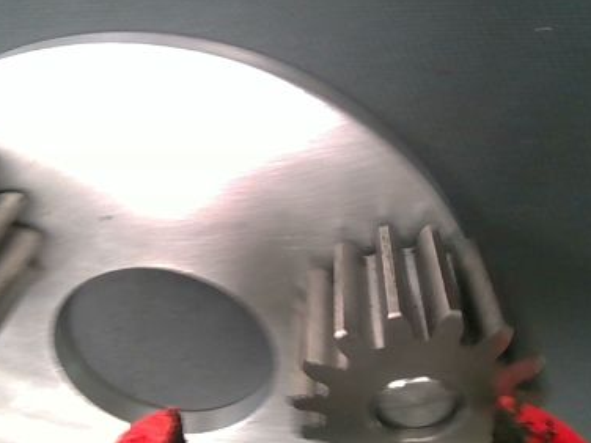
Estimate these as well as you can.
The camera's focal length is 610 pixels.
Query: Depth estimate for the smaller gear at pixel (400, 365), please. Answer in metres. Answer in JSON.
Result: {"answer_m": 0.097}
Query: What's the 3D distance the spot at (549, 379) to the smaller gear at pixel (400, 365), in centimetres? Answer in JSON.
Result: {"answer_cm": 6.4}
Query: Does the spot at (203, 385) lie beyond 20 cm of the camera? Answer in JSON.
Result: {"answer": false}
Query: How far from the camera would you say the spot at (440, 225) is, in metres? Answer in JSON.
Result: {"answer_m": 0.113}
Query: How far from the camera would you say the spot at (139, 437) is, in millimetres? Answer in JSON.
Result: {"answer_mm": 84}
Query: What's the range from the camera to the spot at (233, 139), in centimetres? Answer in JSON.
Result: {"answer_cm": 10.6}
